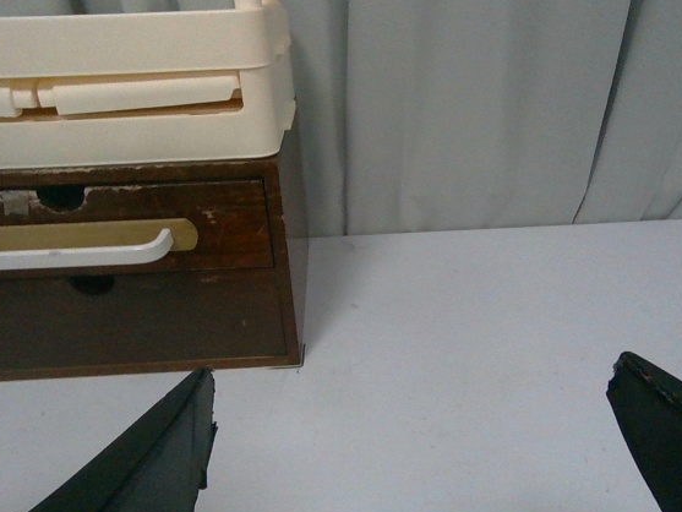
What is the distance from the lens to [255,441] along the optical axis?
40.3 centimetres

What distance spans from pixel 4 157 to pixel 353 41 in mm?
363

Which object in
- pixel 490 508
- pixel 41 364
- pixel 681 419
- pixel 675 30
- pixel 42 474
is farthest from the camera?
pixel 675 30

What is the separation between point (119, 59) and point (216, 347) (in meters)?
0.256

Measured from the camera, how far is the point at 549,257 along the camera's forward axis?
647 millimetres

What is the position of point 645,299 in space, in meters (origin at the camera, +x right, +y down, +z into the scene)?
(0.357, 0.051, 0.557)

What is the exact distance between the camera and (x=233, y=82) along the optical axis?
34.5cm

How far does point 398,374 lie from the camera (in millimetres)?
466

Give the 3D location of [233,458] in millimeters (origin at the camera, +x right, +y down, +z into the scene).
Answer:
(-86, 163, 390)

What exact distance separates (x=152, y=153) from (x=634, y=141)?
58.9cm

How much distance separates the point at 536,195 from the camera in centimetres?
67.6

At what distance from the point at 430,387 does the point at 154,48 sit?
13.99 inches

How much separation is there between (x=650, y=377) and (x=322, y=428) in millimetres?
357

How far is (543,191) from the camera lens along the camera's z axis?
0.673 m

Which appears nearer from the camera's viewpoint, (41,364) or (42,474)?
(42,474)

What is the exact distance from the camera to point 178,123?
1.157 ft

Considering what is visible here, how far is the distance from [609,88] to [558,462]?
1.472 feet

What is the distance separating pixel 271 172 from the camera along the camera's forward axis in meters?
0.375

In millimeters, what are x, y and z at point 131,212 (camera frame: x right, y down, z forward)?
(-162, -34, 381)

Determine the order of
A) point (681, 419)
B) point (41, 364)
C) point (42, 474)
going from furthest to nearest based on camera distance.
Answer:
point (41, 364)
point (42, 474)
point (681, 419)

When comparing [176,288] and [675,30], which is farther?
[675,30]

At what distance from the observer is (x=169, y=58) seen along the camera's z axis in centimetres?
33.2

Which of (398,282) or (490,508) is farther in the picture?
(398,282)
